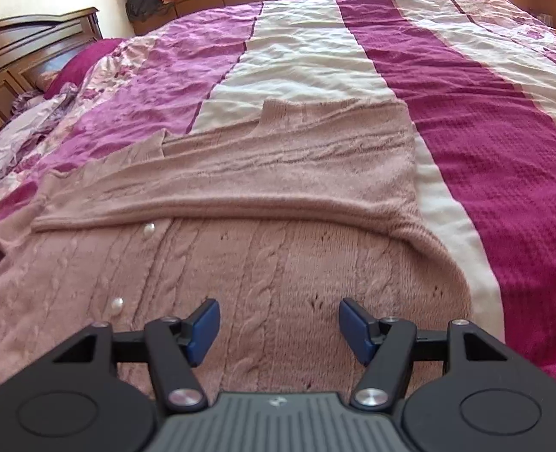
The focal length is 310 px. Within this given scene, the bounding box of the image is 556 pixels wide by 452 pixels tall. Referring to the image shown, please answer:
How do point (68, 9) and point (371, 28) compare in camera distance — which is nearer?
point (371, 28)

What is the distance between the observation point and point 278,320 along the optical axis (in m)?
0.17

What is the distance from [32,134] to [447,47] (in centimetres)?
110.6

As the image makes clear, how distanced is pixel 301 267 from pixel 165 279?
0.307ft

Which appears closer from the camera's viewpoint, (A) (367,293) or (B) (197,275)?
(A) (367,293)

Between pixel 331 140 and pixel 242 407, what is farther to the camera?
pixel 331 140

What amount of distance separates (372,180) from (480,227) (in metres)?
0.09

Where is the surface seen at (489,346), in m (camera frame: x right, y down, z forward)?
(0.056, 0.032, 0.067)

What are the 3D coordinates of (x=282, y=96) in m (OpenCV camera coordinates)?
(0.007, -0.185, 0.429)

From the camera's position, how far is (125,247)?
0.24 metres

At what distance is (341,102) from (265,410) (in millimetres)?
339

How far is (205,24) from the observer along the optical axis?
3.581 ft

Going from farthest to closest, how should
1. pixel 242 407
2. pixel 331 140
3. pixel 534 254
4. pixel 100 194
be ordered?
pixel 100 194 > pixel 331 140 > pixel 534 254 > pixel 242 407

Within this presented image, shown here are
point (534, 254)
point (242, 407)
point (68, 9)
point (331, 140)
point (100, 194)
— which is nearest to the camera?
point (242, 407)

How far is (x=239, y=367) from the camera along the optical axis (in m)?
0.16

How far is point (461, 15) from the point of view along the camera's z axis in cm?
68.7

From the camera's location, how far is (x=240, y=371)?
15.7 cm

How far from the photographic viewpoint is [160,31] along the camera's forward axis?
3.716 ft

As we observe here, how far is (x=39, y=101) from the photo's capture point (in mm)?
1021

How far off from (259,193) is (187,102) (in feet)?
1.27

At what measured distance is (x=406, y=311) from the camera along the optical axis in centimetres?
15.1

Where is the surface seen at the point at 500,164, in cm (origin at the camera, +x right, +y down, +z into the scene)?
(19.2, -5.3, 22.3)

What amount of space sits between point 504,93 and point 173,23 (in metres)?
1.40
